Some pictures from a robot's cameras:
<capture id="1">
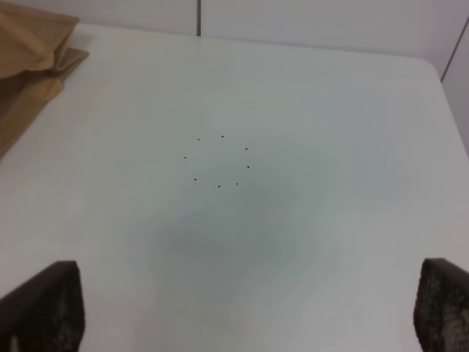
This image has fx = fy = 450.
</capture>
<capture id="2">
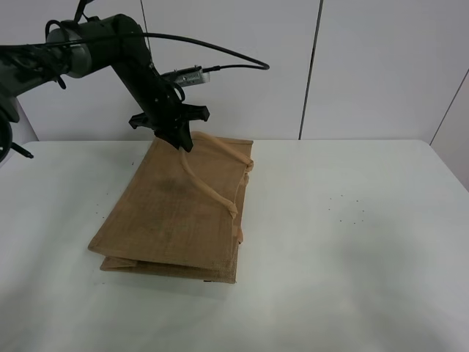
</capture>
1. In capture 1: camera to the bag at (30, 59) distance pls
57.8 centimetres
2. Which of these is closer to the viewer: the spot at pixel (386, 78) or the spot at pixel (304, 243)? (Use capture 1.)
The spot at pixel (304, 243)
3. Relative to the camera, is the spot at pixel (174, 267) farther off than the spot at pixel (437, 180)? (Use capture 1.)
No
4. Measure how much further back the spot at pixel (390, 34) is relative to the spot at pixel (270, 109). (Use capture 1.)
9.0 centimetres
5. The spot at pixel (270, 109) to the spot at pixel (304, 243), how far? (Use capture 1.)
20.9 centimetres
